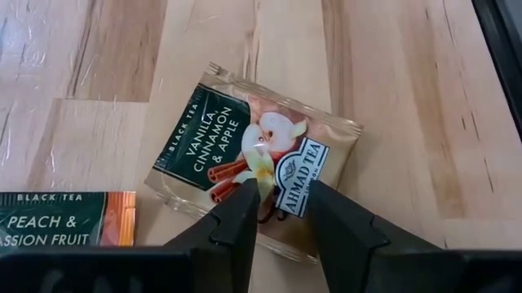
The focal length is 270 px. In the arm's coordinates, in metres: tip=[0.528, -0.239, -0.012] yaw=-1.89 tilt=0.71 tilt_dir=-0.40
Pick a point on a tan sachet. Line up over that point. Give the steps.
Tan sachet: at (249, 134)
Where the gripper would land: (287, 194)
Error right in the picture ≈ -0.017 m
Error up in the picture ≈ 0.025 m
Picture right, in the arm's axes = (cos(yaw), sin(yaw)) = (cos(-1.89), sin(-1.89)) = (-0.314, -0.949)
Picture up, in the arm's axes = (-sin(yaw), cos(yaw)) = (0.949, -0.314)
Move = error right · picture right + error up · picture up = -0.017 · (-0.314, -0.949) + 0.025 · (0.949, -0.314) = (0.029, 0.008) m
Target = tip + move = (0.528, -0.239) + (0.029, 0.008) = (0.557, -0.231) m
Distance to move = √(0.029² + 0.008²) = 0.030 m
Lined up before moving (within 0.02 m)? 0.030 ≥ 0.02, so no
